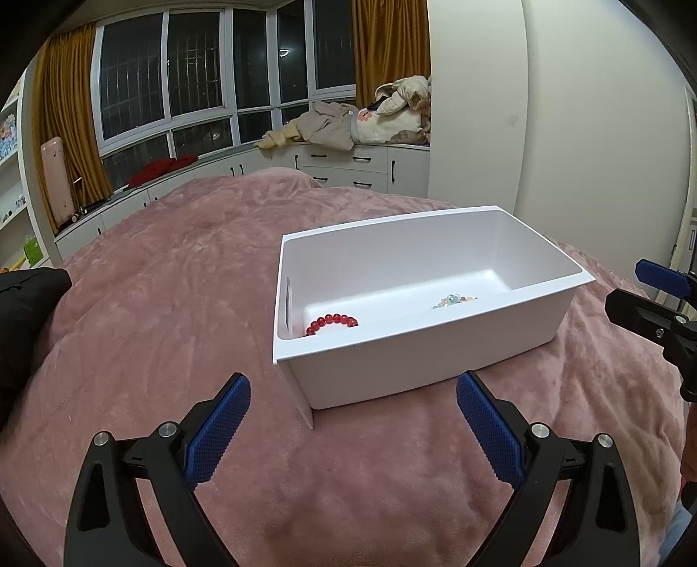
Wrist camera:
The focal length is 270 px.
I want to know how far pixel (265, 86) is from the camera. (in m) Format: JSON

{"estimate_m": 2.04}

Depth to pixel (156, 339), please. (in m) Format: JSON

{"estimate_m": 0.28}

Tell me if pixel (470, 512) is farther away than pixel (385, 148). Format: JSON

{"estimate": false}

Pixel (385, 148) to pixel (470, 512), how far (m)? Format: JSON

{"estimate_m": 1.60}

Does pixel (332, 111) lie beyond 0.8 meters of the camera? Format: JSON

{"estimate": true}

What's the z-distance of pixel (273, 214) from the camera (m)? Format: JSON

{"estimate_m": 0.53}

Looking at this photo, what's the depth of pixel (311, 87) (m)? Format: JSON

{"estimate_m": 1.87}

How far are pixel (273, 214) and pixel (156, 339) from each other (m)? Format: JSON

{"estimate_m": 0.35}

